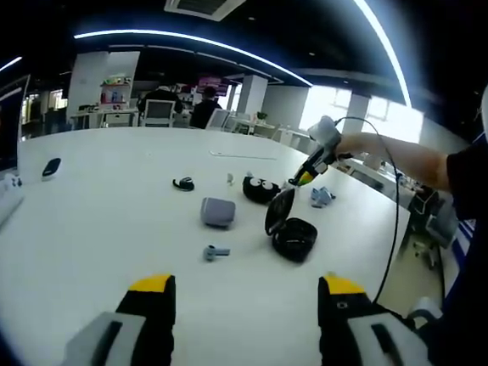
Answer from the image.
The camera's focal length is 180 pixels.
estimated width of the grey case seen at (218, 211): 4.8 cm.
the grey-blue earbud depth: 19.2 cm.
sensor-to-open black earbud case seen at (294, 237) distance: 23.4 cm.
